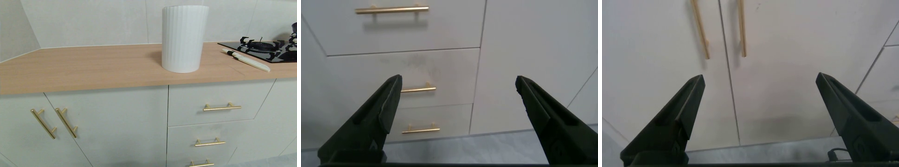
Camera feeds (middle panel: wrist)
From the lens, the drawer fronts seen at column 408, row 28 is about 34.4 cm away.
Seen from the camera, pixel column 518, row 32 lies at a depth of 38.3 cm.
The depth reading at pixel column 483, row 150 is 71.8 cm.
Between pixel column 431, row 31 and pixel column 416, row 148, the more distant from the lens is pixel column 416, row 148.
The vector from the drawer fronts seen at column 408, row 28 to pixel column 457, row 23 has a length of 11.1 cm.
